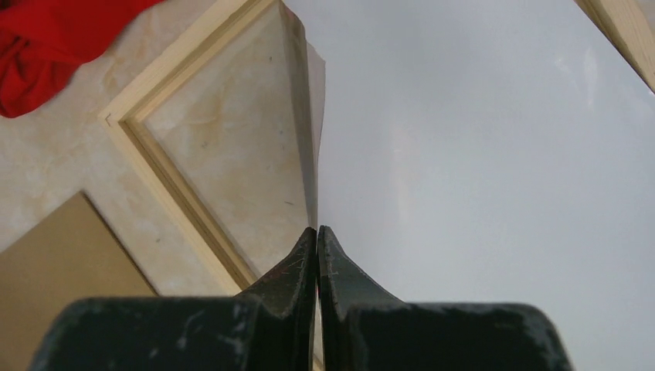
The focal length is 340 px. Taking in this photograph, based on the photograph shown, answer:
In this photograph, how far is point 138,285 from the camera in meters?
0.306

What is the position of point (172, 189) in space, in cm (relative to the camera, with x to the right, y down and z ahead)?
(-12.5, 0.2, 26.9)

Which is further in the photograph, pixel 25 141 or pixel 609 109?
pixel 25 141

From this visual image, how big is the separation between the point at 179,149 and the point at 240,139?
5.5cm

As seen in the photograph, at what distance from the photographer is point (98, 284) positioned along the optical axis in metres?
0.314

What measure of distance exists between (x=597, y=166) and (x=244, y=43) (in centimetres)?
26.6

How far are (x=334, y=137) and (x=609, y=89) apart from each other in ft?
0.608

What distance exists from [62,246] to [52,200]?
0.045 metres

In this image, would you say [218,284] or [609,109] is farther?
[218,284]

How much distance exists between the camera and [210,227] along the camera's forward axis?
0.916 feet

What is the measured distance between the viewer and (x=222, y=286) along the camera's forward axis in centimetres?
27.4

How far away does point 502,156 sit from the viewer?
236mm

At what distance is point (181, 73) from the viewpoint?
256mm

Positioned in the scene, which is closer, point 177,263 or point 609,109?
point 609,109

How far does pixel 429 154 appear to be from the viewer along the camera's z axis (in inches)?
9.62

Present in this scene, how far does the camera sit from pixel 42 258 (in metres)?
0.319

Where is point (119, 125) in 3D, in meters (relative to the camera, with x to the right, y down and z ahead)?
(-0.162, -0.048, 0.258)

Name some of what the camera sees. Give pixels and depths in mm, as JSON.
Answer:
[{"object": "red cloth", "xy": [46, 47], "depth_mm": 236}]
